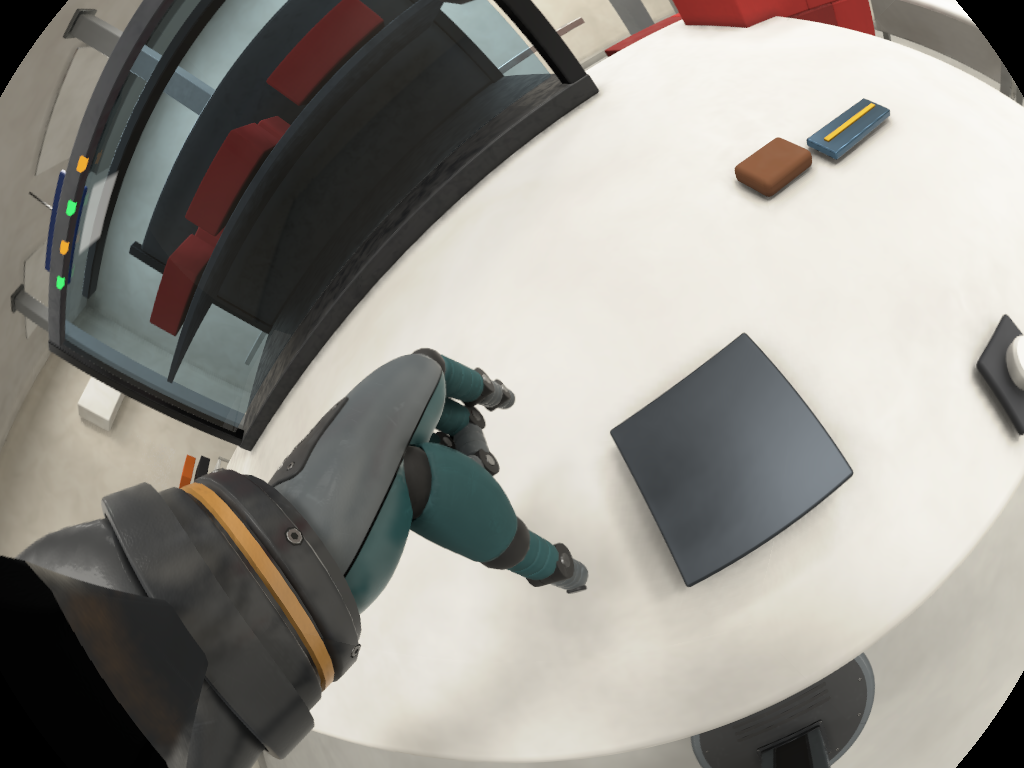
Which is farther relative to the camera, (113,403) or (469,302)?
(113,403)

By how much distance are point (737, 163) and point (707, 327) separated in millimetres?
261

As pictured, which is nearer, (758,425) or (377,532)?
(377,532)

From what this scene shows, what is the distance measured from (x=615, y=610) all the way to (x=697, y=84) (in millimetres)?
832

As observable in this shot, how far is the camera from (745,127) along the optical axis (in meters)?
0.34

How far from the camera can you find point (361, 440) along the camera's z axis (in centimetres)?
8.6

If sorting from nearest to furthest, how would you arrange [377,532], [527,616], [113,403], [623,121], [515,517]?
[377,532], [515,517], [527,616], [623,121], [113,403]

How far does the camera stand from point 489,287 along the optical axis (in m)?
0.53

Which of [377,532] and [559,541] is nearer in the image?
[377,532]

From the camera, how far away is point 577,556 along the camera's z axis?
0.28 meters

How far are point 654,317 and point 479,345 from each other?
242mm

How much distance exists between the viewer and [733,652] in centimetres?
17.1

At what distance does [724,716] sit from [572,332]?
407mm

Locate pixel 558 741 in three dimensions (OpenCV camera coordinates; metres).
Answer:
(0.042, 0.326, 0.203)

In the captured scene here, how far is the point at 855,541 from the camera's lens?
0.15 meters

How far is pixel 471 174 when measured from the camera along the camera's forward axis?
0.72m

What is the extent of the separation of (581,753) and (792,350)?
40.2 centimetres

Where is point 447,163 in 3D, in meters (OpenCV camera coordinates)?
(-0.169, -0.579, 0.795)

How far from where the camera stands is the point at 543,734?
21.3 cm

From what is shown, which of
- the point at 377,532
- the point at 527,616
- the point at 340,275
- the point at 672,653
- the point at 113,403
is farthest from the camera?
the point at 113,403

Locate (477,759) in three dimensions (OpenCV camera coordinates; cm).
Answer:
(-3.8, 40.9, 22.7)

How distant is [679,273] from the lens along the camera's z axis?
1.097 ft

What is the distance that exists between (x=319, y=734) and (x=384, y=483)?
298.0 centimetres
